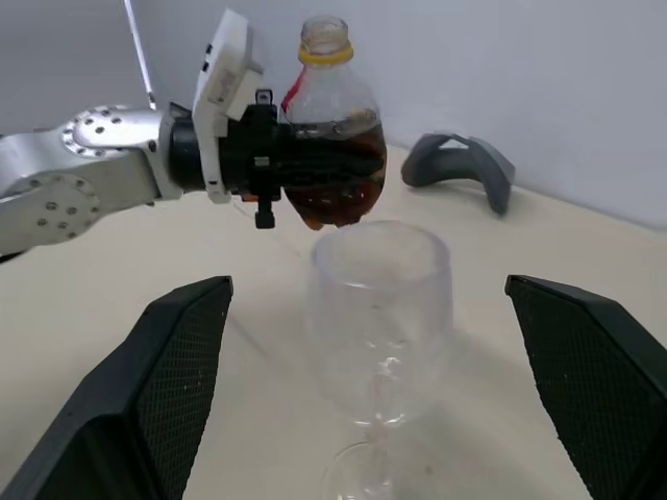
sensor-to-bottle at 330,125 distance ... 0.254 m.
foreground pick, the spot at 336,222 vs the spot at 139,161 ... The spot at 139,161.
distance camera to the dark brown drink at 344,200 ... 0.284 m.
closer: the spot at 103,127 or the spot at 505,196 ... The spot at 103,127.
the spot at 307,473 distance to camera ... 0.268 m.
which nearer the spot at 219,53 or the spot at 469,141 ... The spot at 219,53.
